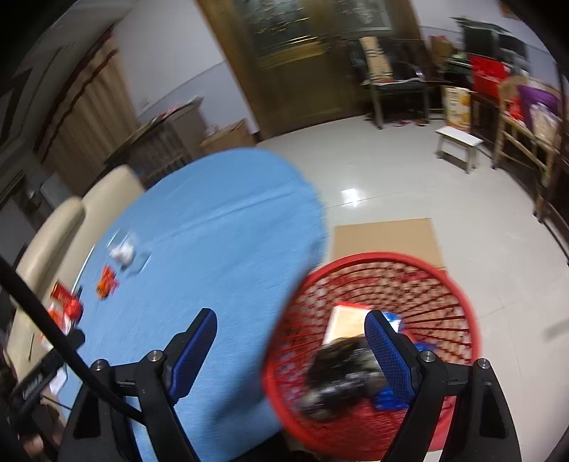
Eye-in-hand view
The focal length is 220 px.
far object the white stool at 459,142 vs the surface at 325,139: The surface at 325,139
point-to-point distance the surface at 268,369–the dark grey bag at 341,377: 7.8 centimeters
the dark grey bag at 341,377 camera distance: 19.5 centimeters
